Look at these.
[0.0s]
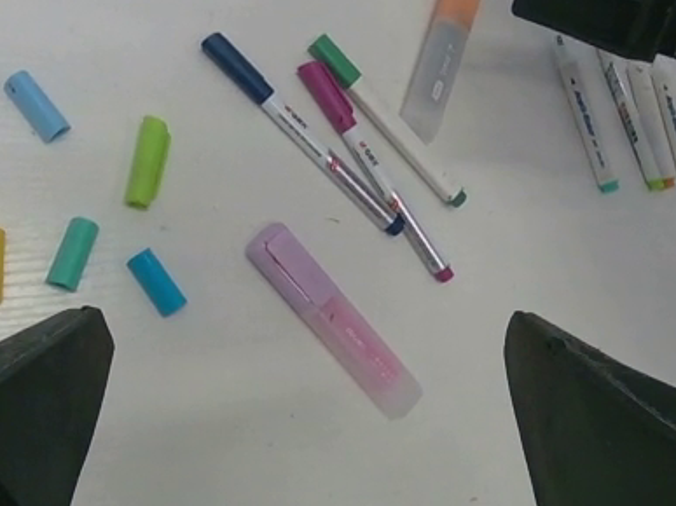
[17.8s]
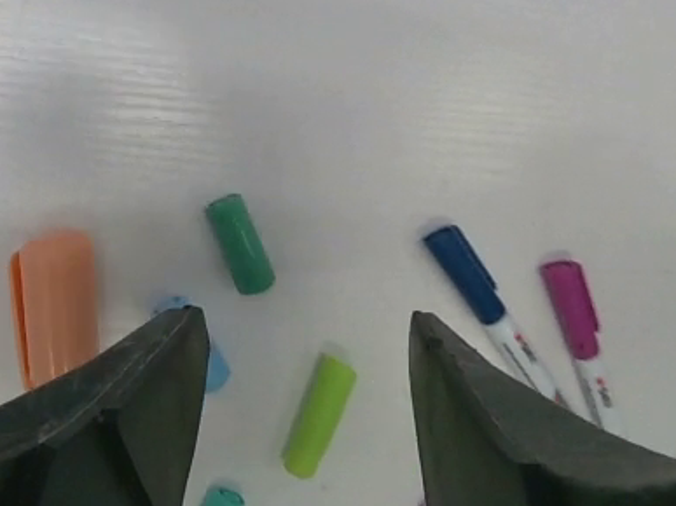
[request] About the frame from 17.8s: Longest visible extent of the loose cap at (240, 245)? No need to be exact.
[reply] 3 centimeters.
